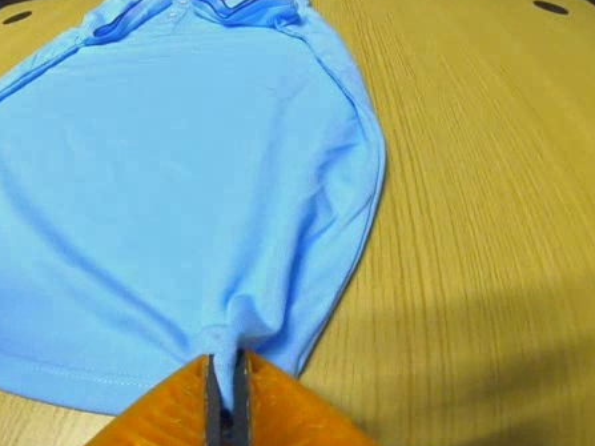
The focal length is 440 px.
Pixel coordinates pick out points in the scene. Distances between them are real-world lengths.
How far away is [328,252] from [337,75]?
17.1cm

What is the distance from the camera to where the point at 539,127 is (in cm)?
25.6

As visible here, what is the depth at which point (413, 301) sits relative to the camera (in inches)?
6.80

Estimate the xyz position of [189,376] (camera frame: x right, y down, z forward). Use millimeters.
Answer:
(-33, 57, 127)

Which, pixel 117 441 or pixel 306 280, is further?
pixel 306 280

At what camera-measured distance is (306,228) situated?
0.20 meters

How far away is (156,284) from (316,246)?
7.5 centimetres

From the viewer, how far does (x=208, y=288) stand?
7.03 inches

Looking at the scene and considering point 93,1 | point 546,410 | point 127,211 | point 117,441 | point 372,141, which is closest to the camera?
point 117,441

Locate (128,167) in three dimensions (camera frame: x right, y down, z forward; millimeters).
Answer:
(-100, -37, 238)

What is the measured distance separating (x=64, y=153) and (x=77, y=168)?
0.080ft

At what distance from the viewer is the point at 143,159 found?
0.796 feet

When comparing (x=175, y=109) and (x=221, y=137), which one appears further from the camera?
(x=175, y=109)

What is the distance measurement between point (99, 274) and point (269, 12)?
1.067 feet

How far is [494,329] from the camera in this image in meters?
0.16

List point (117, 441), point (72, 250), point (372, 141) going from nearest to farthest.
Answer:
point (117, 441) → point (72, 250) → point (372, 141)

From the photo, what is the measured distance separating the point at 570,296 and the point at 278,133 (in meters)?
0.19

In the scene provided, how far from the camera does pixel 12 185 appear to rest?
0.735ft

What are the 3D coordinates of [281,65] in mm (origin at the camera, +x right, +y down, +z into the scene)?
(-10, -142, 320)

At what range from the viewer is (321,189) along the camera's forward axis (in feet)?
0.71

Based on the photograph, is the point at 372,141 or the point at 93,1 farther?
the point at 93,1

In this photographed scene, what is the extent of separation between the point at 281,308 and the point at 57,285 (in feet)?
0.35

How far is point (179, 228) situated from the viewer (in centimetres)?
20.5
